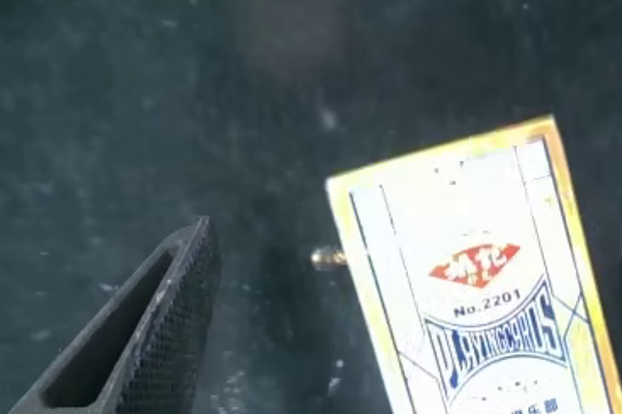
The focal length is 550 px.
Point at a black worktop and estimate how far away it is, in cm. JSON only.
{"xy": [50, 97], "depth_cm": 14.1}
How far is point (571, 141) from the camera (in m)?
0.16
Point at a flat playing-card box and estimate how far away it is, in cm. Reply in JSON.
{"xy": [485, 313], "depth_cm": 14.1}
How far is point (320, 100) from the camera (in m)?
0.15
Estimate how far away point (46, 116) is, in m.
0.14
